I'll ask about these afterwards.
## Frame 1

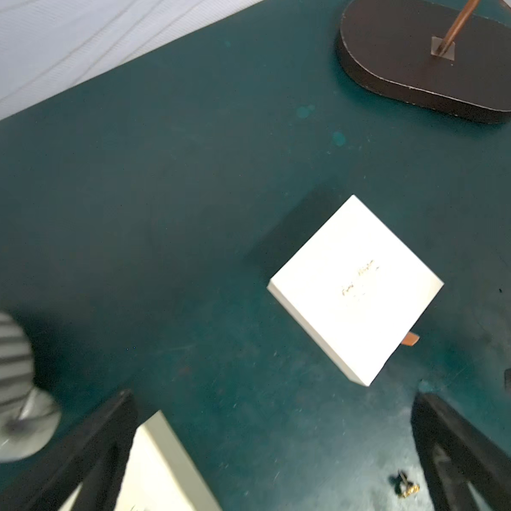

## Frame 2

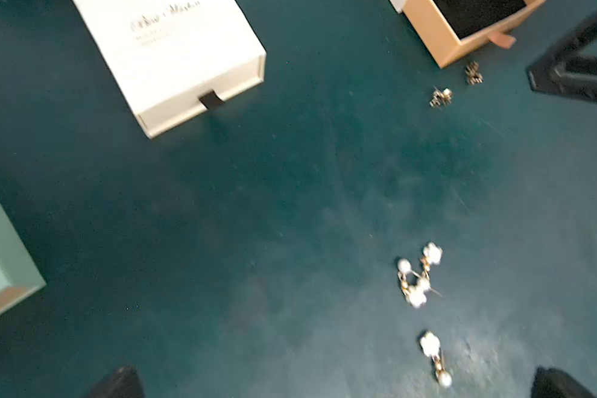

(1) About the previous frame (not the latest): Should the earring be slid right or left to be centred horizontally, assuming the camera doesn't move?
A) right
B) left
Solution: B)
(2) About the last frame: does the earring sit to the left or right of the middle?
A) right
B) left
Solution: A)
